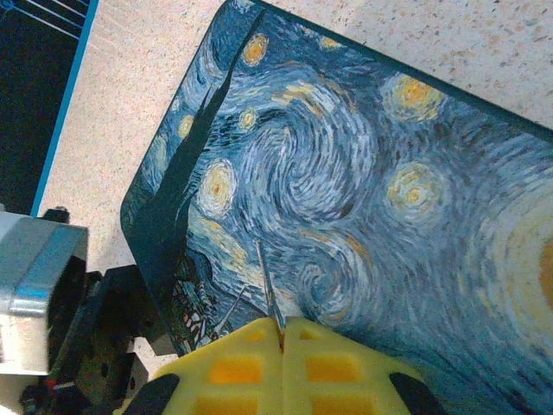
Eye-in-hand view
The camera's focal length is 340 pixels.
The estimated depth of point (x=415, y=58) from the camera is 167 mm.
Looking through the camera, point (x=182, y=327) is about 134 mm away.
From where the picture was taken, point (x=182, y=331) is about 133 mm away.
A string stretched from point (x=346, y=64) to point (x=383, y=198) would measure 43 mm.
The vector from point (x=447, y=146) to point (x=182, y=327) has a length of 113 mm.
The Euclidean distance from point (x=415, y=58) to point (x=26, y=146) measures 632 mm.
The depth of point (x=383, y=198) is 87 mm.
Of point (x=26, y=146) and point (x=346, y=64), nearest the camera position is point (x=346, y=64).
